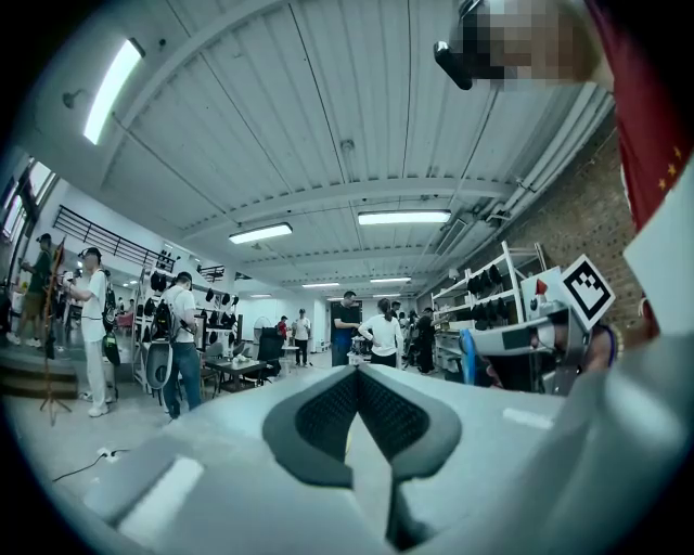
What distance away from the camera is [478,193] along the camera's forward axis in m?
1.552

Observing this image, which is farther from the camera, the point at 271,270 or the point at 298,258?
the point at 271,270

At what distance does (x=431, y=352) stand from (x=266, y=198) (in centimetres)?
419.8

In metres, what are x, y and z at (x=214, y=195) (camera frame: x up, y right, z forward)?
(1.180, -1.904, 1.761)

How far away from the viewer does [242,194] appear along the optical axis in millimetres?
1846

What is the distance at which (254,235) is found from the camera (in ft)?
7.247

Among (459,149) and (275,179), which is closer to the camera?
(459,149)

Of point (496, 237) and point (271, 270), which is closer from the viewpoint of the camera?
point (496, 237)

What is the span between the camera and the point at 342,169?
64.25 inches

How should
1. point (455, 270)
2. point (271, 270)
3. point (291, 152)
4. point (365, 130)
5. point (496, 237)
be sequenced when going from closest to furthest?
point (365, 130), point (291, 152), point (496, 237), point (455, 270), point (271, 270)

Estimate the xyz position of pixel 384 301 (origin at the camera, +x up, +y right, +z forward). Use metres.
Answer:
(-0.310, 0.475, 2.201)

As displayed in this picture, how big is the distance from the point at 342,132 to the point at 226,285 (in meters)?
3.969

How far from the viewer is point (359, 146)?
1365mm

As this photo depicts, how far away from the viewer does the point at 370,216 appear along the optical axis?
1.870 m

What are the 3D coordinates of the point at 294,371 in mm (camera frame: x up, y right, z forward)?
(-2215, -1329, 3523)

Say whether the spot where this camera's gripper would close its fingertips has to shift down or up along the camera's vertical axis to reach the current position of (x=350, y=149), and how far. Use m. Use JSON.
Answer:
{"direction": "up", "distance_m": 1.346}

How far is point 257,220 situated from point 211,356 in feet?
8.094

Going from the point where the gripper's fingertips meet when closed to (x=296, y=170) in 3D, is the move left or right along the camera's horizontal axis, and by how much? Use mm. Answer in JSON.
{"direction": "left", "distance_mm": 611}

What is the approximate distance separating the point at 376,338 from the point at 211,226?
3085 mm

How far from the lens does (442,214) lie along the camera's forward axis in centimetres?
174.4

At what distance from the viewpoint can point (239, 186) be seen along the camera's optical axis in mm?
1712

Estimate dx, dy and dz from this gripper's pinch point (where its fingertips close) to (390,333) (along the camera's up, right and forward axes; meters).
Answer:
(-0.662, 0.536, 1.959)

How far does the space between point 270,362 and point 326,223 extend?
239.4cm

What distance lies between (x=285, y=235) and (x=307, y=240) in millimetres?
427

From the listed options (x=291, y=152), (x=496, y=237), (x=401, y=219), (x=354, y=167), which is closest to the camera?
(x=291, y=152)

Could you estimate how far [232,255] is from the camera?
3596 millimetres

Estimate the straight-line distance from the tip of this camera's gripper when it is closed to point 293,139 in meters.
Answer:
1.879
